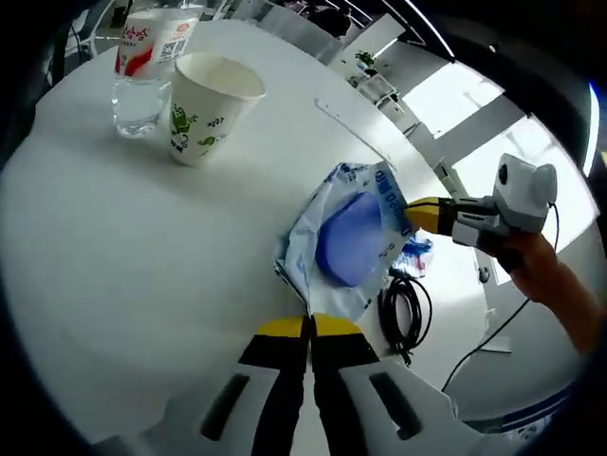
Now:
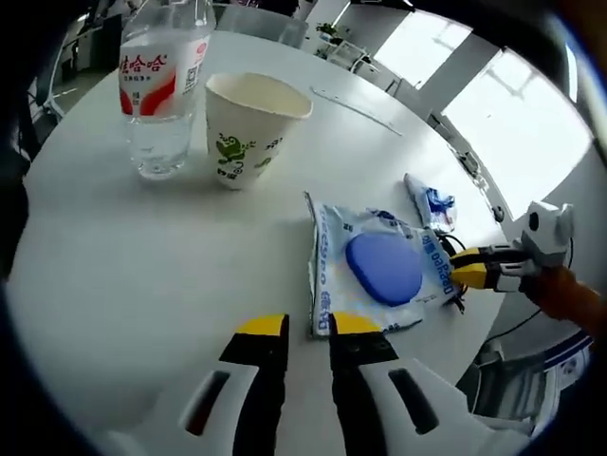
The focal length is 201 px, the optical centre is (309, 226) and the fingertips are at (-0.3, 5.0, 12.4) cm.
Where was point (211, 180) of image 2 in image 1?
[166, 150]
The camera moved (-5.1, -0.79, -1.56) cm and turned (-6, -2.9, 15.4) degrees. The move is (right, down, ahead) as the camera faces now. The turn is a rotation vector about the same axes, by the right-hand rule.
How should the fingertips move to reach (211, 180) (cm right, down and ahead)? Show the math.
Same point in image 1: (166, 150)
Lens distortion: too large to triangulate
Depth by eye ≈ 15.0 cm
Right of the camera ≈ -8.2 cm
Down from the camera ≈ -3.8 cm
Offset = (right, down, depth) - fingertips = (-8.2, -3.8, 15.0) - (-0.3, 5.0, 12.4) = (-7.9, -8.8, 2.6) cm
Between the fingers? no
